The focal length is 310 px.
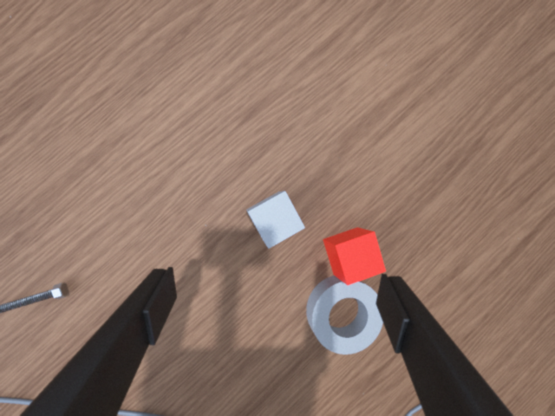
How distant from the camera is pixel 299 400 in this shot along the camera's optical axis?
0.256 metres

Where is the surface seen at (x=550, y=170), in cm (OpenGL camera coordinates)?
(25.0, 3.5, -28.1)

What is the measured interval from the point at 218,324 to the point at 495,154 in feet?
0.919

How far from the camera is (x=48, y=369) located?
226 millimetres

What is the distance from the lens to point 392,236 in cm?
26.1

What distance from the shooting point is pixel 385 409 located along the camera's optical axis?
26.7 centimetres

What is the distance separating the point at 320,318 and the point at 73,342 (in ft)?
0.608

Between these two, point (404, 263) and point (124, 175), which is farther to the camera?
point (404, 263)

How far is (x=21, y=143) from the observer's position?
217 millimetres

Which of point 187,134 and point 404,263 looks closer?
point 187,134

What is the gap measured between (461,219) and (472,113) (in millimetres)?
94

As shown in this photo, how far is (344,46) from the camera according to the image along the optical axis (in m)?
0.248

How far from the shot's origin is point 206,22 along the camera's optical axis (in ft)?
0.761

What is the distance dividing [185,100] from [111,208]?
0.320 feet

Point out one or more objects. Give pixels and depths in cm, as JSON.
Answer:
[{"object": "bolt", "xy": [54, 293], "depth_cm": 21.6}, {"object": "block", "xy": [275, 218], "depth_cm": 21.6}]

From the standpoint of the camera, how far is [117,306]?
0.758 ft

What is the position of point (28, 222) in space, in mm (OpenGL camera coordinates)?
(-179, -10, -220)
